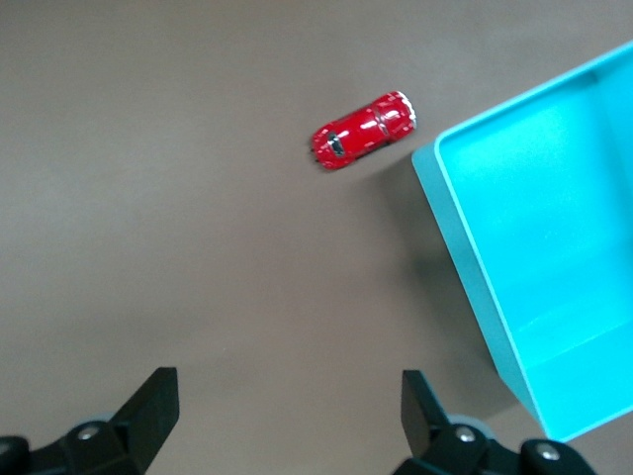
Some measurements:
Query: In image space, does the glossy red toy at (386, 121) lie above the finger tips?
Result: yes
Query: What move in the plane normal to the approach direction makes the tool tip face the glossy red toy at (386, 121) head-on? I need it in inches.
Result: right 3.2 inches; up 6.0 inches
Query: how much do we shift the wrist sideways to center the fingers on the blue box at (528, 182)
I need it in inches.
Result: right 9.8 inches
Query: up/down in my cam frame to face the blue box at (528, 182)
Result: up
